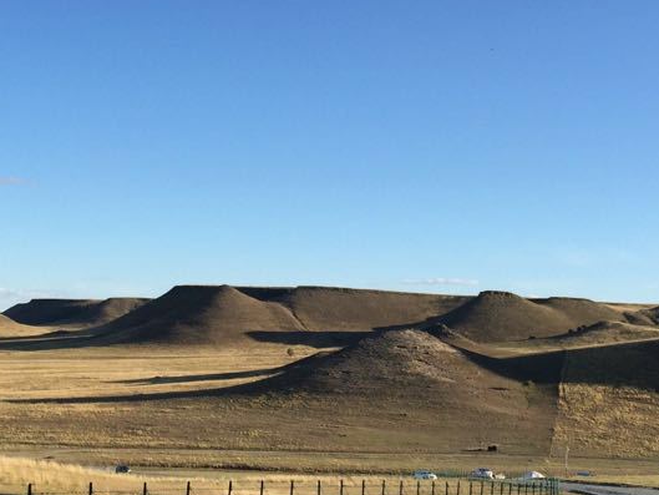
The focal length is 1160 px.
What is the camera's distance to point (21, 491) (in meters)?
41.4

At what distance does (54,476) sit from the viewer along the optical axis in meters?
46.3

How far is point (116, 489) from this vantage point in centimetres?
4458

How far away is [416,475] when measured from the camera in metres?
68.8

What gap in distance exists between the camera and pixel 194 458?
7639cm

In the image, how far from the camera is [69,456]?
71896 millimetres
